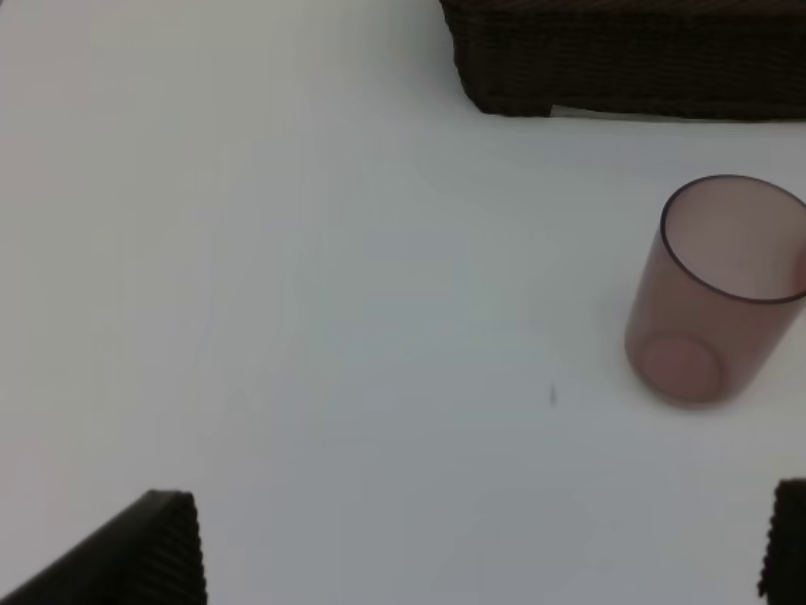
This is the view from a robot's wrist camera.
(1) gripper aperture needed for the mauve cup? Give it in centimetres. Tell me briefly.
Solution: roughly 6.8cm
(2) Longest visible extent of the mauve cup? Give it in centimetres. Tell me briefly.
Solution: It comes to about 11.3cm.
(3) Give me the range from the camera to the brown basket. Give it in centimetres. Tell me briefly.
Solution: Depth: 49.0cm.
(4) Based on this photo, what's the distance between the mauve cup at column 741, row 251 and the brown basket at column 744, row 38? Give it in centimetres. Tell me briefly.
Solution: 14.9cm or so.
